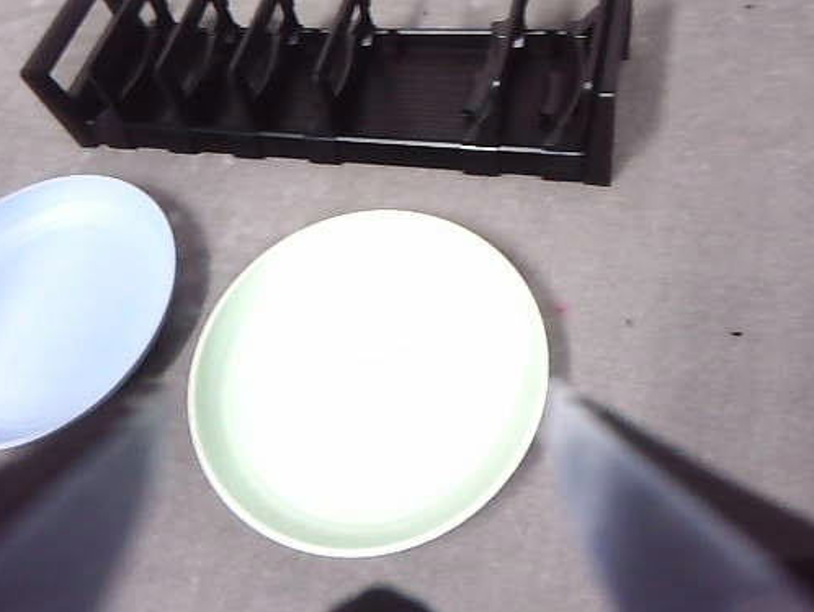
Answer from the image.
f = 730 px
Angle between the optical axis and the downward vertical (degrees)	29
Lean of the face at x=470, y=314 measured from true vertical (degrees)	89
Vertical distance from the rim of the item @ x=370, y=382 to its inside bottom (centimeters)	1.6
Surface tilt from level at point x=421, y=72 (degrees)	2
